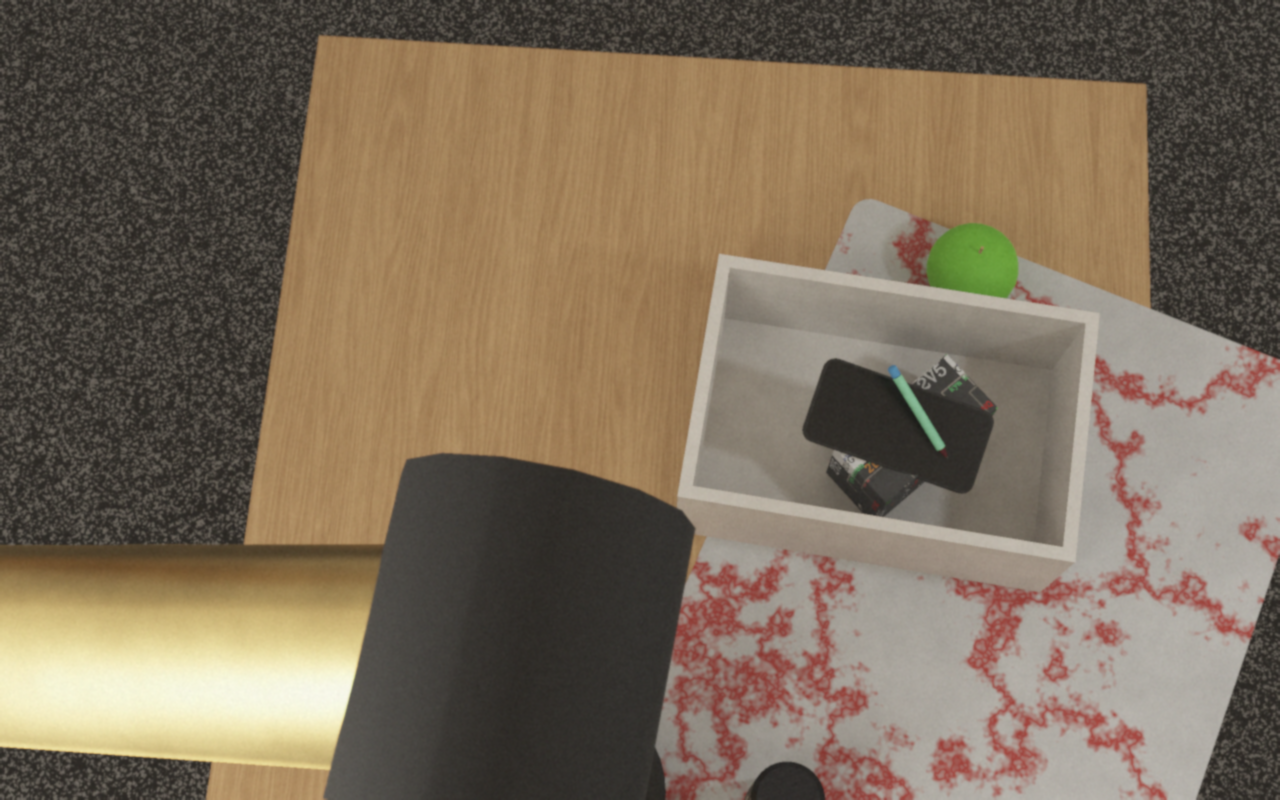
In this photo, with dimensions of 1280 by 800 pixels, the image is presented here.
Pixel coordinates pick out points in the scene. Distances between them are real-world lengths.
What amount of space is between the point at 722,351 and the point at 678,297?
6.3 cm

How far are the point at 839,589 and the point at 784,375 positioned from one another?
0.19 m

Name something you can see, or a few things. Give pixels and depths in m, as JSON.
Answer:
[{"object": "phone", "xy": [892, 428], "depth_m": 1.290}]

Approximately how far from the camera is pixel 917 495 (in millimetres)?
1363

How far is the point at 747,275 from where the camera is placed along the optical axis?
1310 millimetres

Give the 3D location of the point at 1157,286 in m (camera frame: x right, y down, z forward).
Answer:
(0.682, -0.150, 2.174)

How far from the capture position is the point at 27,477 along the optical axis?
211.9 cm

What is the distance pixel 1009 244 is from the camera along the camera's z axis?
4.493 ft

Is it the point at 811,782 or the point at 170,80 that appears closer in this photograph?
the point at 811,782

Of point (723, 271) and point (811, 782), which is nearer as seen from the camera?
point (811, 782)

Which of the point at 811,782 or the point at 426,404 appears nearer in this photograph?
the point at 811,782

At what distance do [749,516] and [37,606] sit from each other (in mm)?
703

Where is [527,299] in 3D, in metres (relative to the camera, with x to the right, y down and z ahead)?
(-0.097, -0.087, 1.424)

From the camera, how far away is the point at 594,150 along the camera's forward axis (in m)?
1.47

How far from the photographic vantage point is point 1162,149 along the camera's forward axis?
2.23 m

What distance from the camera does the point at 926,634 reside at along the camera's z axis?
133.2 cm

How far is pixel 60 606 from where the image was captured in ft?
2.08

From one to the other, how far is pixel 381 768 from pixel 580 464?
85.0 centimetres
